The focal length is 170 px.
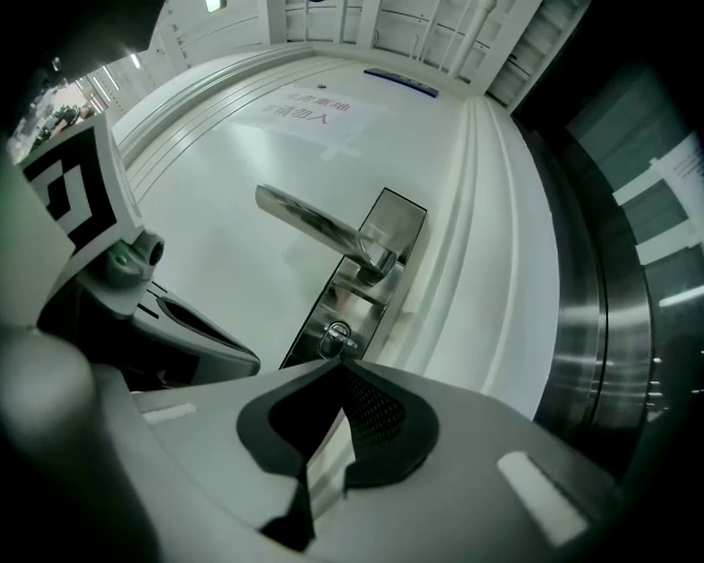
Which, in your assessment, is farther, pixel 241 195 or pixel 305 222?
pixel 241 195

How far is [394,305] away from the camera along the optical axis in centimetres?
16.9

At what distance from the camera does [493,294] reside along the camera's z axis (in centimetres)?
14.6

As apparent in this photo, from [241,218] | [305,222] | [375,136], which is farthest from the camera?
[375,136]

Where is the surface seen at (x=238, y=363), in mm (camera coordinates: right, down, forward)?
(-76, 58, 94)

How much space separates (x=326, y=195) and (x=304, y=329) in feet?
0.56

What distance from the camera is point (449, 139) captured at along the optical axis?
0.907ft

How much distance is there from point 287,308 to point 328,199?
0.15 m

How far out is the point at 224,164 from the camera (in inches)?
8.18

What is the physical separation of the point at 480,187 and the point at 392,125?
0.22 m

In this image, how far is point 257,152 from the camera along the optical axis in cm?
22.0

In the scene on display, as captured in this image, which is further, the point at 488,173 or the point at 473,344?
the point at 488,173

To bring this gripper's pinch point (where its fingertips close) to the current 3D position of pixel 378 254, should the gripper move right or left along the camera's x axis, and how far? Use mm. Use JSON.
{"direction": "right", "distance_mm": 29}

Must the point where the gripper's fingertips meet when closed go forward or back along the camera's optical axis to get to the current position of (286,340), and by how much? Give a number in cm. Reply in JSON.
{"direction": "forward", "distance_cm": 5.6}

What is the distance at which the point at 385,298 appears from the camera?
6.65 inches

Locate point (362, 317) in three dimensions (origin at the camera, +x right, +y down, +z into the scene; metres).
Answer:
(0.012, 0.039, 0.162)

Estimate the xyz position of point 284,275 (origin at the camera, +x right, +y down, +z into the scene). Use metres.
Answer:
(-0.074, -0.003, 0.180)

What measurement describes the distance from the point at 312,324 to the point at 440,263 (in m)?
0.15

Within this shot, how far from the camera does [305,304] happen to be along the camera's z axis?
174mm

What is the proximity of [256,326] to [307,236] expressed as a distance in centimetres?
11.7

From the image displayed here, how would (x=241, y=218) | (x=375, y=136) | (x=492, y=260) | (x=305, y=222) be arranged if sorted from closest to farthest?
(x=305, y=222) → (x=492, y=260) → (x=241, y=218) → (x=375, y=136)

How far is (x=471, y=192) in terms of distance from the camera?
19.9 centimetres

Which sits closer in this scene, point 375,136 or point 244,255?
point 244,255

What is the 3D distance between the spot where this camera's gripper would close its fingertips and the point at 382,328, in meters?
0.07

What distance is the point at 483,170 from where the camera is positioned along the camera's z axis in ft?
0.69

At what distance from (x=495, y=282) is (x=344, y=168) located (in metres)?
0.25

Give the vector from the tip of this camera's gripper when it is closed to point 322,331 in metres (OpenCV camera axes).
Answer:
(-0.019, -0.001, 0.050)
